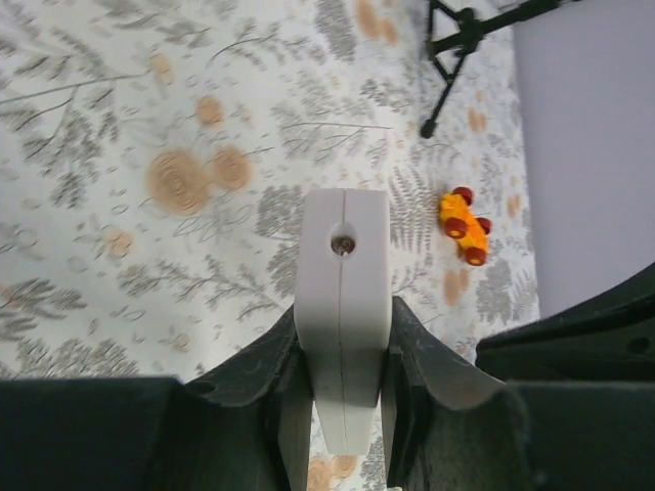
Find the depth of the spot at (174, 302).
26.2 cm.
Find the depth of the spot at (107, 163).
24.1 cm.
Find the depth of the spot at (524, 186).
80.3 cm.
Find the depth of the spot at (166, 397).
3.7 cm.
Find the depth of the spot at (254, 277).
30.7 cm.
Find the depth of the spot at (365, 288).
9.0 cm.
